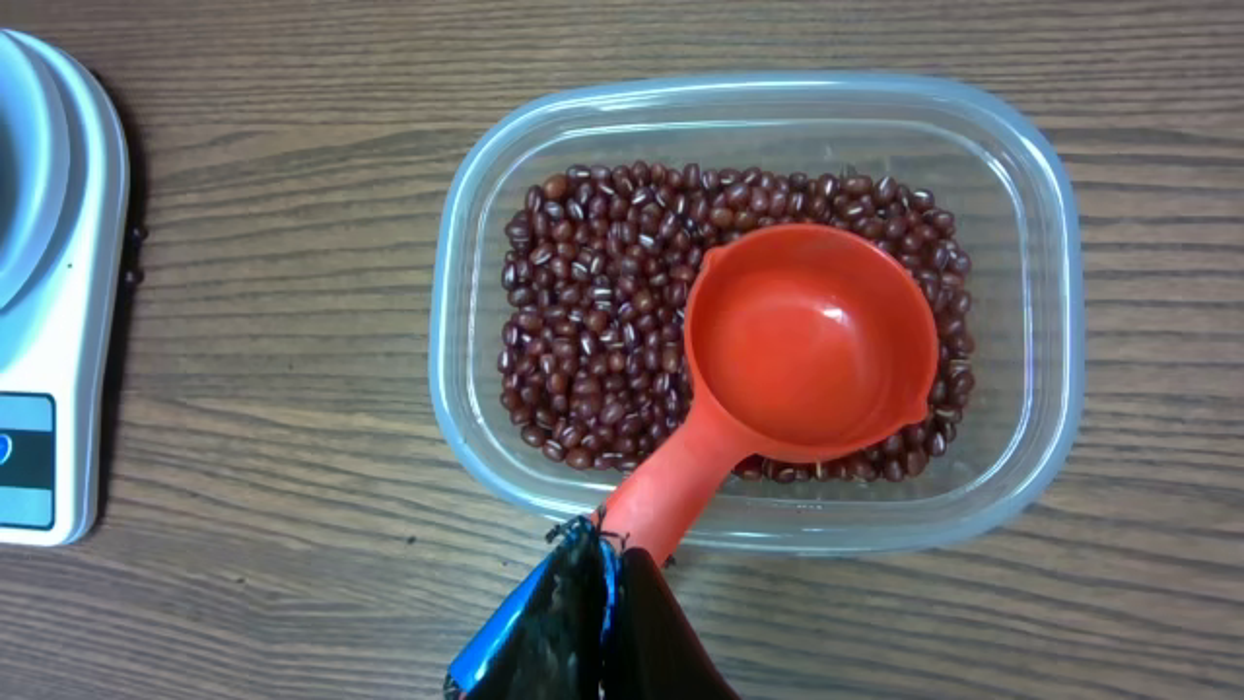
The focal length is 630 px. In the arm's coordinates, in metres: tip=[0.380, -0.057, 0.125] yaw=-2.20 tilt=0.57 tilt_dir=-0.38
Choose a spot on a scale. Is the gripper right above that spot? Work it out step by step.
Scale: at (63, 137)
Going straight down, the gripper lands at: (676, 489)
Offset right in the picture ≈ -0.244 m
Offset up in the picture ≈ 0.137 m
Picture right, in the arm's axes = (cos(yaw), sin(yaw)) = (cos(-2.20), sin(-2.20)) = (-0.589, -0.808)
Picture up, in the arm's axes = (-sin(yaw), cos(yaw)) = (0.808, -0.589)
Move = offset right * picture right + offset up * picture up = -0.244 * (-0.589, -0.808) + 0.137 * (0.808, -0.589) = (0.254, 0.116) m
Goal = tip + move = (0.380, -0.057) + (0.254, 0.116) = (0.634, 0.059) m
Distance to move = sqrt(0.254^2 + 0.116^2) = 0.279 m
Lined up (within 0.02 m)? 0.279 >= 0.02, so no
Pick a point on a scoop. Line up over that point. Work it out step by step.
Scoop: at (809, 331)
Going straight down, the gripper lands at: (676, 489)
Offset right in the picture ≈ 0.039 m
Offset up in the picture ≈ 0.047 m
Picture right, in the arm's axes = (cos(yaw), sin(yaw)) = (cos(-2.20), sin(-2.20)) = (-0.589, -0.808)
Picture up, in the arm's axes = (-sin(yaw), cos(yaw)) = (0.808, -0.589)
Move = offset right * picture right + offset up * picture up = 0.039 * (-0.589, -0.808) + 0.047 * (0.808, -0.589) = (0.015, -0.059) m
Goal = tip + move = (0.380, -0.057) + (0.015, -0.059) = (0.395, -0.116) m
Distance to move = sqrt(0.015^2 + (-0.059)^2) = 0.061 m
Already lined up (within 0.02 m)? 0.061 >= 0.02, so no
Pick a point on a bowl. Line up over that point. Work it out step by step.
Bowl: at (922, 129)
Going straight down, the gripper lands at: (676, 489)
Offset right in the picture ≈ 0.068 m
Offset up in the picture ≈ 0.099 m
Picture right, in the arm's axes = (cos(yaw), sin(yaw)) = (cos(-2.20), sin(-2.20)) = (-0.589, -0.808)
Picture up, in the arm's axes = (-sin(yaw), cos(yaw)) = (0.808, -0.589)
Move = offset right * picture right + offset up * picture up = 0.068 * (-0.589, -0.808) + 0.099 * (0.808, -0.589) = (0.040, -0.113) m
Goal = tip + move = (0.380, -0.057) + (0.040, -0.113) = (0.420, -0.170) m
Distance to move = sqrt(0.040^2 + (-0.113)^2) = 0.120 m
Already lined up (within 0.02 m)? 0.120 >= 0.02, so no
